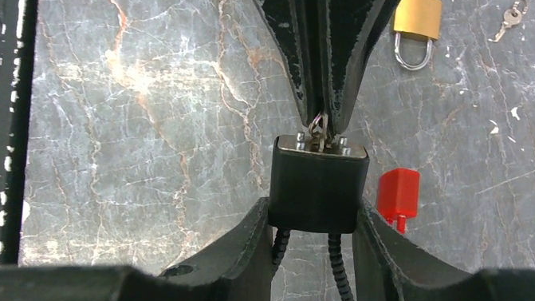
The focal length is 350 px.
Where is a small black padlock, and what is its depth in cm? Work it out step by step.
Location: (316, 177)
Opposite edges: (271, 178), (363, 188)
Span in the image = √((363 − 271)² + (188 − 178)²) = 93 px
Real span ≈ 3.2 cm
Depth = focal length × real span / span in the image = 350 × 3.2 / 93 = 12.0 cm
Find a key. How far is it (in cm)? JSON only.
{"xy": [511, 15], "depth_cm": 28.9}
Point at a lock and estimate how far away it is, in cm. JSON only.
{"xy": [418, 16], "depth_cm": 25.6}
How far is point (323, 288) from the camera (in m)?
0.244
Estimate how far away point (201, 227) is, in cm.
22.9
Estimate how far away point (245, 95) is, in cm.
23.9
